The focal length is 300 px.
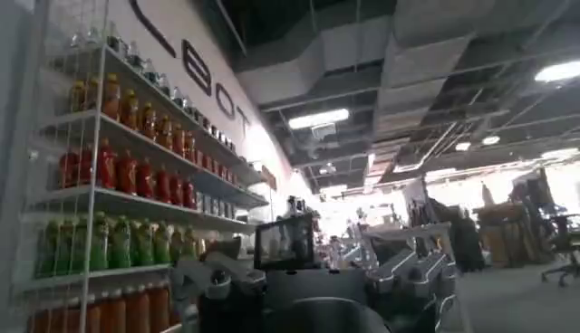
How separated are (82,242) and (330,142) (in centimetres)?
196.7

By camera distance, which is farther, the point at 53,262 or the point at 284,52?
the point at 284,52

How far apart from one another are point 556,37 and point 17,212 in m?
1.855

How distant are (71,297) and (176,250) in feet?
0.779

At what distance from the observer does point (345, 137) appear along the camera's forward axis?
2202 millimetres

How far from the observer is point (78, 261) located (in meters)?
0.347

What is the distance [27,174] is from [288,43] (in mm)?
1118

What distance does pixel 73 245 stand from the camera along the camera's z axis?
352 mm

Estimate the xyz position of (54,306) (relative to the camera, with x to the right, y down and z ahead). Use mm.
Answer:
(-269, 151, 335)

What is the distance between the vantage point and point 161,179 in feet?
1.708

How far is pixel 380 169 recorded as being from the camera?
2.105 m

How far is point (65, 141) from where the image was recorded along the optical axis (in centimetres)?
38.5

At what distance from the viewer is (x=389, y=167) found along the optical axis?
2096 mm

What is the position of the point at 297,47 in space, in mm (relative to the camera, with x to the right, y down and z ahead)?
(19, -525, 1258)

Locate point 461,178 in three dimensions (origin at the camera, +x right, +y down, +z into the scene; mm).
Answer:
(1207, 45, 2137)

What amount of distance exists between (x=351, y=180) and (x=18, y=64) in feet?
6.297

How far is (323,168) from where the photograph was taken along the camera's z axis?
2.215m

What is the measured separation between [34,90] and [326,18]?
1087 millimetres

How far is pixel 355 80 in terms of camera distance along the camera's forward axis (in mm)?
1572
